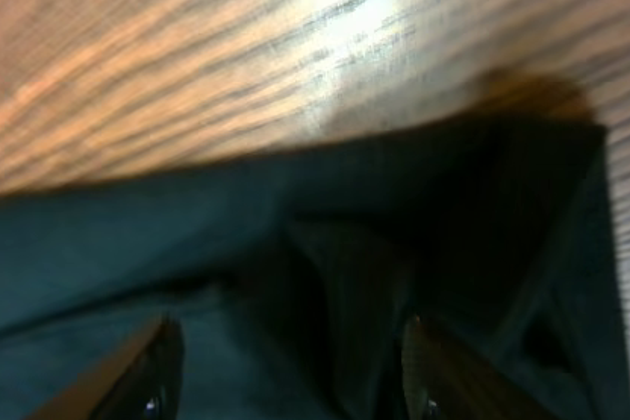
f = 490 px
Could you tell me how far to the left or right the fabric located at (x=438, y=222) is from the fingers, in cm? right by 4.1
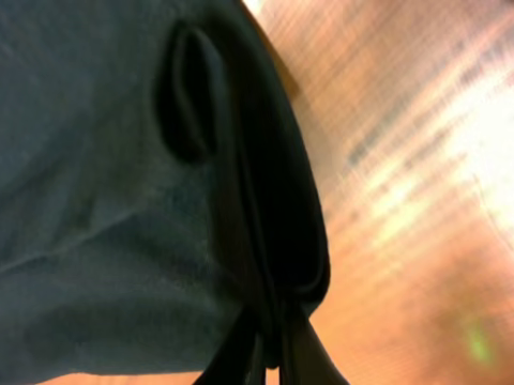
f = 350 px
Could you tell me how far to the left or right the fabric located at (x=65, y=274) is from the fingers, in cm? left by 12.5
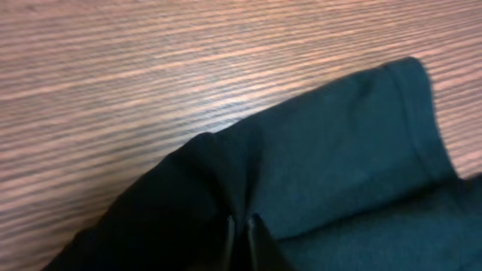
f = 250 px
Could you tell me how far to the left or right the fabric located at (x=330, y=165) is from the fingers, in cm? right by 4.2
